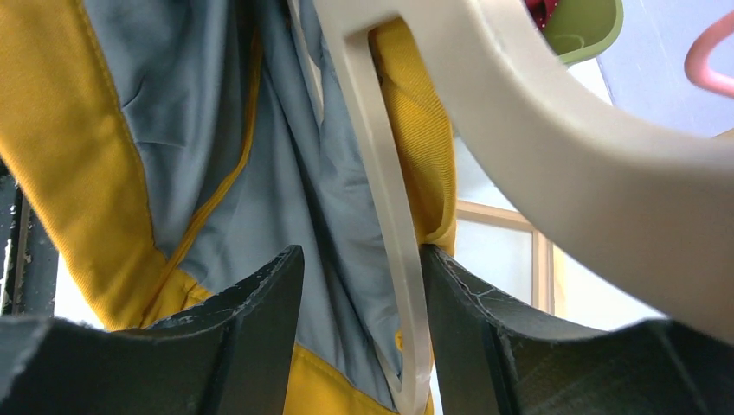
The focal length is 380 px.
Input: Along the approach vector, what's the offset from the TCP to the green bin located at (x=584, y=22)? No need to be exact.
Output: Looks like 32 cm.
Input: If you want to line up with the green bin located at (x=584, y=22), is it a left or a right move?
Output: Right.
